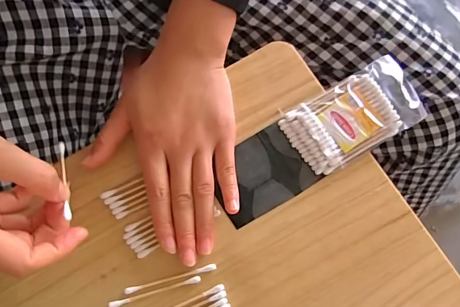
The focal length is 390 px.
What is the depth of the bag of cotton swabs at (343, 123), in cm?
32.6
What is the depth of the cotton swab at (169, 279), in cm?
29.7
